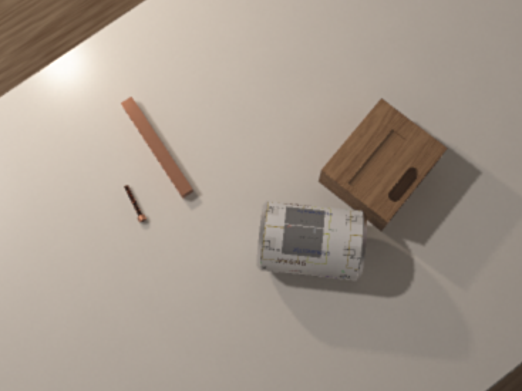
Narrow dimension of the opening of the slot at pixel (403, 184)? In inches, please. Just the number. 0.5
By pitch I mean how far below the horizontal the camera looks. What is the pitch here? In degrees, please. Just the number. 77
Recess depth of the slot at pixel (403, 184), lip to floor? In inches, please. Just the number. 0.7
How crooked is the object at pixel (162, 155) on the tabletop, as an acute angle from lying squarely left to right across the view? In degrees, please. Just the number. 56
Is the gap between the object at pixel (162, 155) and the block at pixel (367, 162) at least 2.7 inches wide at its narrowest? Yes
